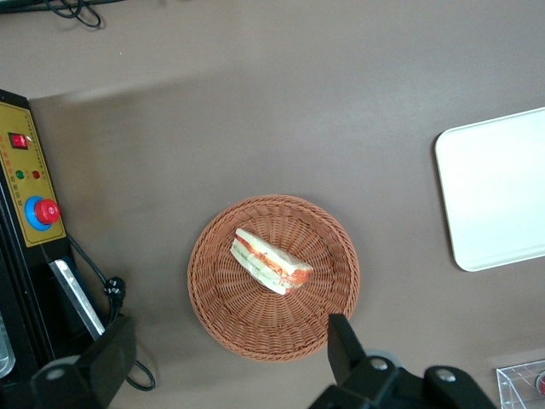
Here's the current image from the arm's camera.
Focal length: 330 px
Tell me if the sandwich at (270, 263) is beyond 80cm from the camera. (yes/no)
no

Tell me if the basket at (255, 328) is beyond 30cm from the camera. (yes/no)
yes

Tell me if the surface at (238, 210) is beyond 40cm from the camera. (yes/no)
yes

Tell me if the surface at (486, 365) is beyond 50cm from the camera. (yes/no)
yes

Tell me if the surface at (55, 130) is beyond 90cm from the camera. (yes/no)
no

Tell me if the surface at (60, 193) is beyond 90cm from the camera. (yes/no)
no

